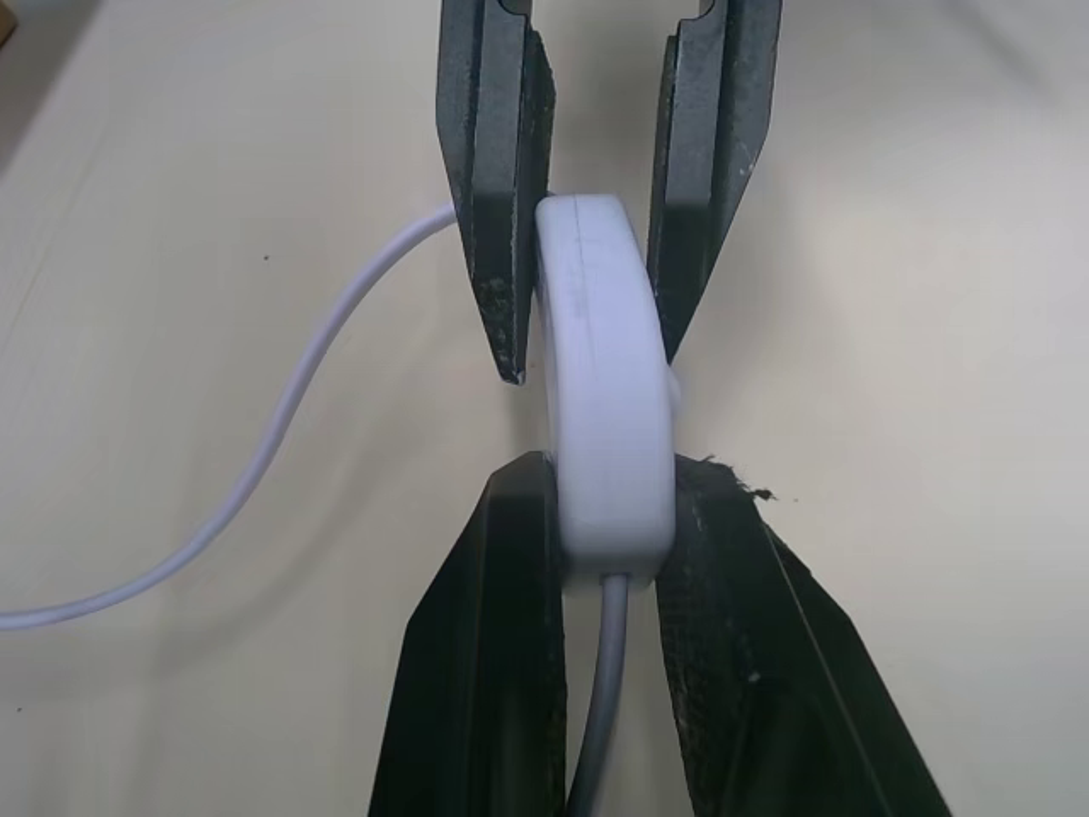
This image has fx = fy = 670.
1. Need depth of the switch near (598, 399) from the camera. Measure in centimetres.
Approx. 7.7 centimetres.
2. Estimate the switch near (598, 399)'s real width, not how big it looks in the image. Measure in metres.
Approx. 0.014 metres.
